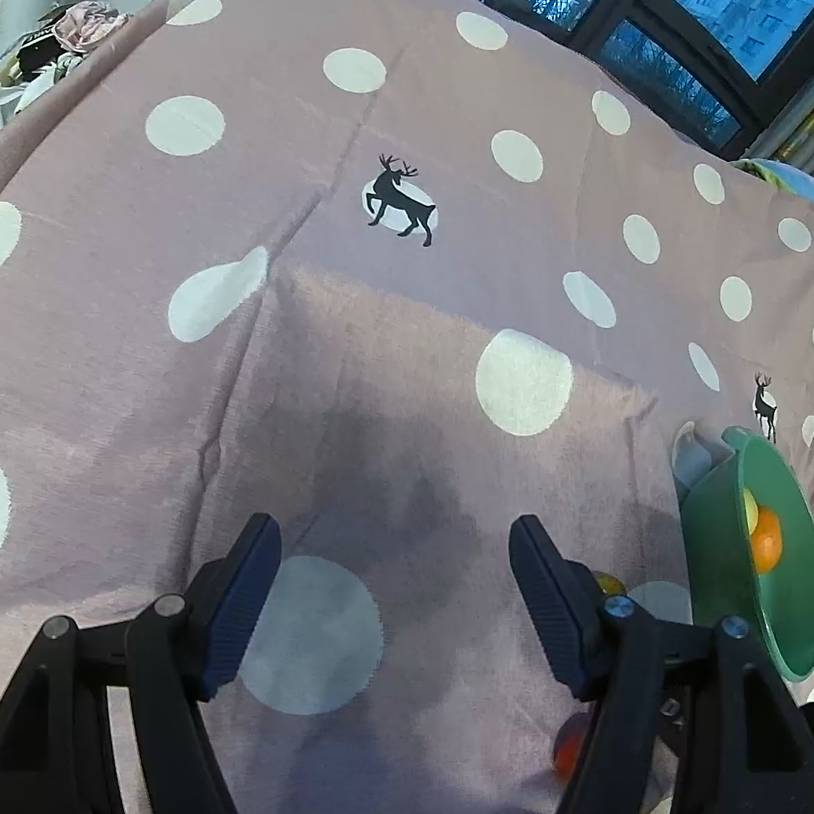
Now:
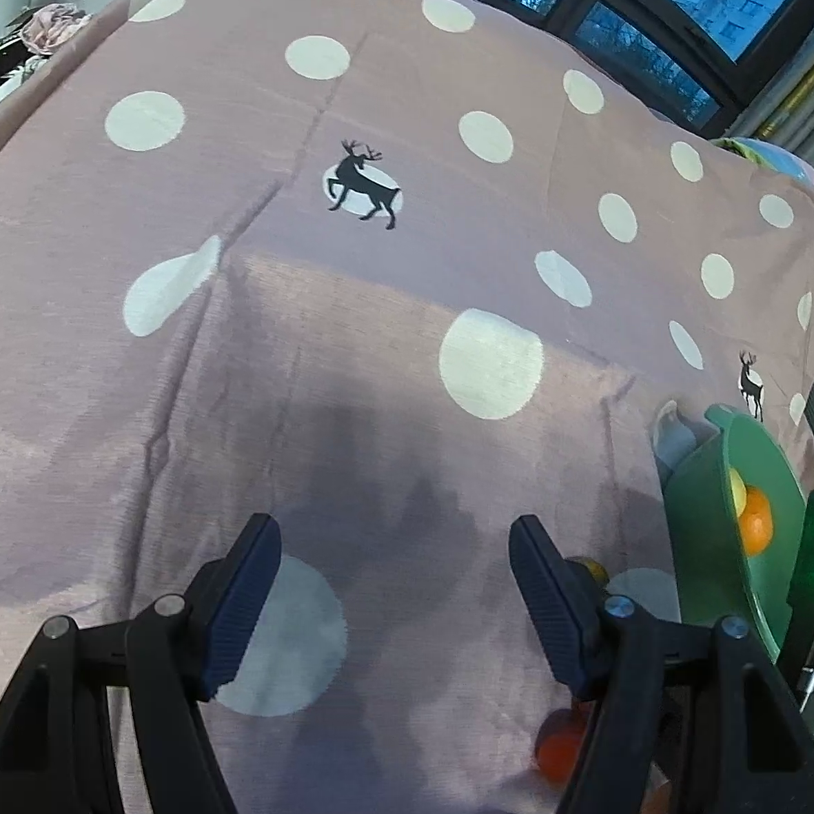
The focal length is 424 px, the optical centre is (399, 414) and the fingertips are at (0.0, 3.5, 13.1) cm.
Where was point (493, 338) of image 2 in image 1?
[527, 358]
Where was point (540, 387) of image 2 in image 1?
[568, 406]
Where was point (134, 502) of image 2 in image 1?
[188, 506]
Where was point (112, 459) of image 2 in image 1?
[163, 463]
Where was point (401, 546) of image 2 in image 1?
[437, 555]
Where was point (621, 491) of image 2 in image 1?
[642, 508]
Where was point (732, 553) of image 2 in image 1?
[743, 570]
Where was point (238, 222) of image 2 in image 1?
[283, 233]
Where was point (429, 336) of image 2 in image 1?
[466, 354]
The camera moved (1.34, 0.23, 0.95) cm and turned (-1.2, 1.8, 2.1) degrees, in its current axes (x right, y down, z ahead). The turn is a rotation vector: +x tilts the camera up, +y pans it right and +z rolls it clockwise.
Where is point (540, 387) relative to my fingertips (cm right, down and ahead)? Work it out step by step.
Match in image 1: (568, 406)
Lens distortion: too large to triangulate
Estimated depth ~ 24.7 cm
Right of the camera ~ 8.5 cm
Down from the camera ~ -1.7 cm
Offset = (right, down, depth) - fingertips = (8.5, -1.7, 24.7) - (0.0, 3.5, 13.1) = (8.5, -5.2, 11.6) cm
Between the fingers? no
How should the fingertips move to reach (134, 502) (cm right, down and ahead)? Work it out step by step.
Match in image 1: (188, 506)
Lens distortion: too large to triangulate
Estimated depth ~ 12.5 cm
Right of the camera ~ -9.3 cm
Down from the camera ~ 3.1 cm
Offset = (right, down, depth) - fingertips = (-9.3, 3.1, 12.5) - (0.0, 3.5, 13.1) = (-9.3, -0.4, -0.6) cm
Between the fingers? no
